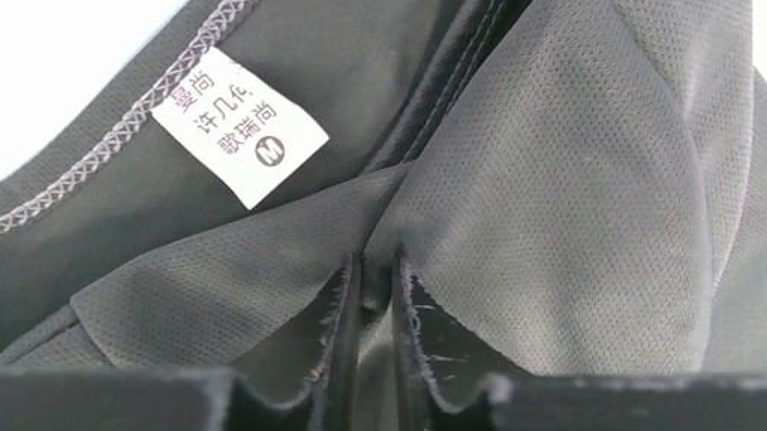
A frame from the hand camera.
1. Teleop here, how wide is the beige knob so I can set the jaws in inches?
Not in this picture
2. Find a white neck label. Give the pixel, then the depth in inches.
240,127, 5.1 inches
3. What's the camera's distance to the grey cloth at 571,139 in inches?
5.5
